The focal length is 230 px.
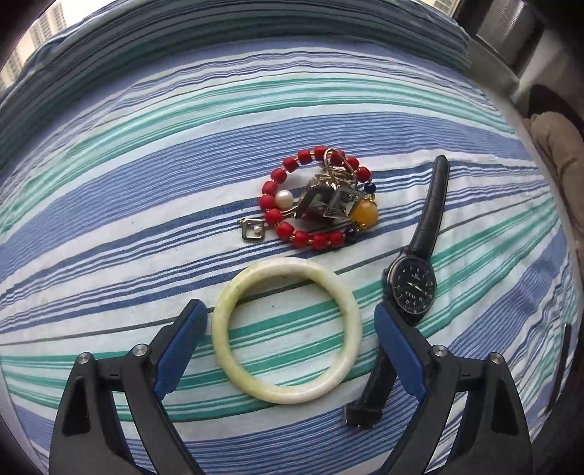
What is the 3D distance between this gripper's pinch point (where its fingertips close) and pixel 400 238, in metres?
0.080

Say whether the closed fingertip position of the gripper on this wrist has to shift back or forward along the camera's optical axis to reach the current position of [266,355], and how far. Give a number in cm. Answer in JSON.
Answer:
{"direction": "back", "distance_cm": 2.5}

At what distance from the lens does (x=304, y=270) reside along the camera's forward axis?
0.383 feet

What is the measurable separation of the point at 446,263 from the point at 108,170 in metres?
0.264

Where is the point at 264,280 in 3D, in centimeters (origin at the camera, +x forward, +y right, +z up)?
(11.8, -1.4, -2.1)

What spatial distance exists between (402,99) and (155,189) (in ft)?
0.841

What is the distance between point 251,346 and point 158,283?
6.2 centimetres

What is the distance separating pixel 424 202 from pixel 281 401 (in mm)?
159

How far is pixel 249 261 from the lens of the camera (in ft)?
0.396

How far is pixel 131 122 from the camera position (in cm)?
14.8

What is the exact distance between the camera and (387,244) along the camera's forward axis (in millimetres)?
131

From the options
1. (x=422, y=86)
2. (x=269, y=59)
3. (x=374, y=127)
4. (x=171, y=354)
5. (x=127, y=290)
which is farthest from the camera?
(x=422, y=86)

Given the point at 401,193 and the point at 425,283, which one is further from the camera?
the point at 401,193

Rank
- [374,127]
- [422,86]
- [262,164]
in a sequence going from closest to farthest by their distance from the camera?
[262,164] → [374,127] → [422,86]

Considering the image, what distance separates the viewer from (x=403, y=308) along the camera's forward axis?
11.1cm

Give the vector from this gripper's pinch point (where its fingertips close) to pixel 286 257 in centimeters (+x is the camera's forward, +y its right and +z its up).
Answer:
(-1.3, -0.2, 2.6)

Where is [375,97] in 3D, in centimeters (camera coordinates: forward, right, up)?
(18.5, 8.7, 14.7)

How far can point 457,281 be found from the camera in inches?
4.97

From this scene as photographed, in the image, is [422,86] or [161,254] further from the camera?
[422,86]

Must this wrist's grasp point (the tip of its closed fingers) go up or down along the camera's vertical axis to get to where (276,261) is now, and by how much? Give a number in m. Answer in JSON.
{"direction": "up", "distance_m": 0.024}

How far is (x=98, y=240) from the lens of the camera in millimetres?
112

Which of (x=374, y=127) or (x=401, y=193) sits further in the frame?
(x=374, y=127)

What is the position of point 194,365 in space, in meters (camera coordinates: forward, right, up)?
(0.098, -0.051, -0.065)

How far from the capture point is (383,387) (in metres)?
0.096

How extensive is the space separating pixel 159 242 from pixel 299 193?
90mm

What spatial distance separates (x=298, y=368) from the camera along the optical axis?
0.345 ft

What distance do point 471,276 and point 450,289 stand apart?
0.095 ft
